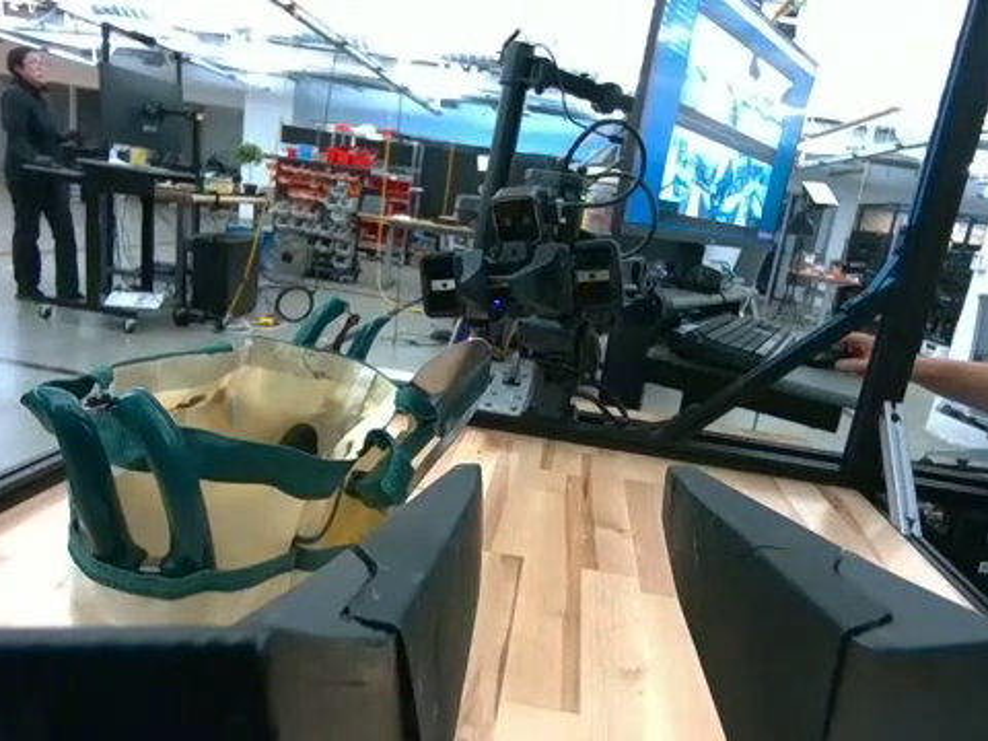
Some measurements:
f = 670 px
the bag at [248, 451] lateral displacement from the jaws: 4.8 in to the left
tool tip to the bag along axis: 5.9 in
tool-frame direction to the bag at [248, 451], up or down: down
